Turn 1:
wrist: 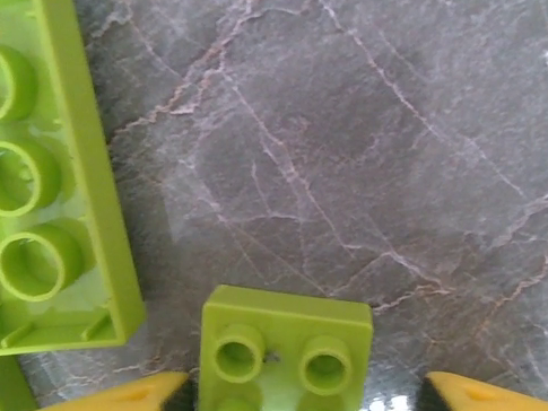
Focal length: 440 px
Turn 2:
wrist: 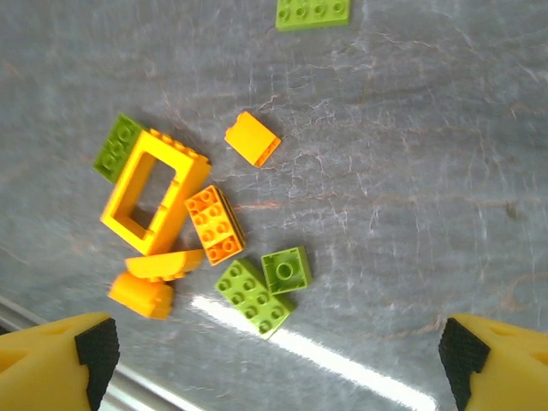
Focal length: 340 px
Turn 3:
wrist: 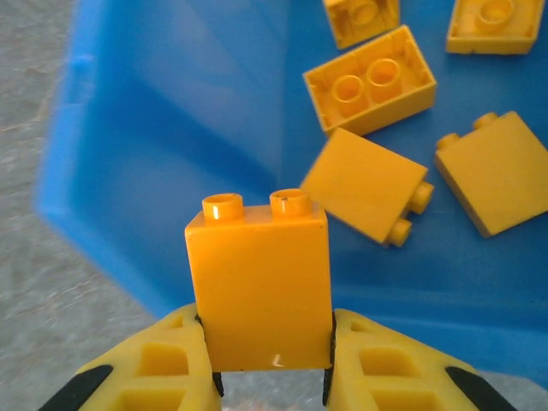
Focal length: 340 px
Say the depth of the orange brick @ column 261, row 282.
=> 7.6 cm
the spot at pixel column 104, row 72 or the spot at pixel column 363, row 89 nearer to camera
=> the spot at pixel column 104, row 72
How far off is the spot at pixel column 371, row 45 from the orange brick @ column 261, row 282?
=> 11.8 cm
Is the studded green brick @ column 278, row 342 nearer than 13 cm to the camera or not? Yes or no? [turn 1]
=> yes
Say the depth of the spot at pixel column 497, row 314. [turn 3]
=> 12.7 cm
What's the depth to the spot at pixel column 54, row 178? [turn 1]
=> 8.1 cm
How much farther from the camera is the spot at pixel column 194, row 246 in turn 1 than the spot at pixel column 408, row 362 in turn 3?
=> 2.5 cm
